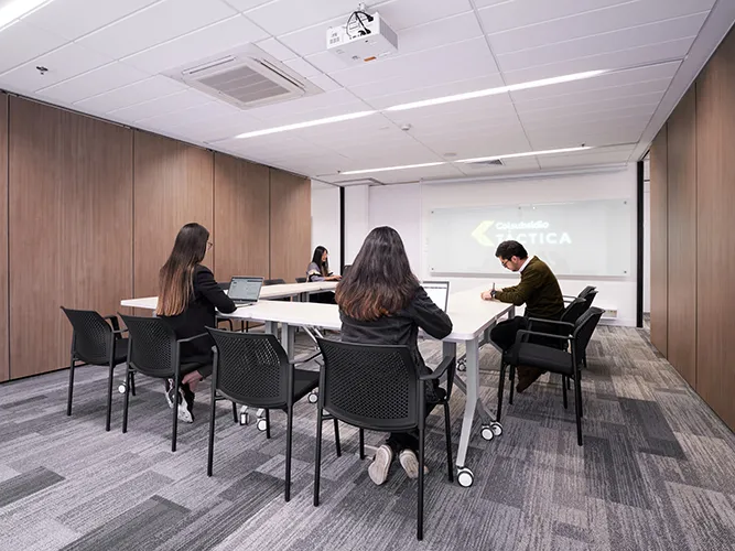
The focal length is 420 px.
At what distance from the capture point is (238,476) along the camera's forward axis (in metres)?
2.21

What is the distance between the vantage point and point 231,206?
6.15 m

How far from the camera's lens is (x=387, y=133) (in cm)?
516

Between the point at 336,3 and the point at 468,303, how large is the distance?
2.37 m

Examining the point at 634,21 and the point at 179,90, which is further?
the point at 179,90

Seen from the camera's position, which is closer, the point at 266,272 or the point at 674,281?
the point at 674,281

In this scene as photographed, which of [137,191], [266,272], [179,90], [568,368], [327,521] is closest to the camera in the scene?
[327,521]

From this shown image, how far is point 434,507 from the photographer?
1.96 metres

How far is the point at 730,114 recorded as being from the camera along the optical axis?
285 cm

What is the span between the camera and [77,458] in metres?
2.37

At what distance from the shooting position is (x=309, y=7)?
2563mm

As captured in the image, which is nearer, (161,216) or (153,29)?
(153,29)

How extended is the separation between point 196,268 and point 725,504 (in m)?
3.13

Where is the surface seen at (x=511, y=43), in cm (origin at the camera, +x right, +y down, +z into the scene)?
(102, -165, 300)

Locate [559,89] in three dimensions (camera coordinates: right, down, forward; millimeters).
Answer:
(1725, -1675, 3829)

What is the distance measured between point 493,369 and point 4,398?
4426mm

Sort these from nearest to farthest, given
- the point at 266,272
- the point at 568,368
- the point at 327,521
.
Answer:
1. the point at 327,521
2. the point at 568,368
3. the point at 266,272

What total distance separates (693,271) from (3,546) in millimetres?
4768

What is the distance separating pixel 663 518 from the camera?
1892mm

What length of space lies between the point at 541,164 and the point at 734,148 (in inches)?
174

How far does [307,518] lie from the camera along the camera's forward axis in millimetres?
1862

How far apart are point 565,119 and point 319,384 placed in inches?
164

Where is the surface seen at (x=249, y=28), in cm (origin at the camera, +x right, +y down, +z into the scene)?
(-79, -165, 277)
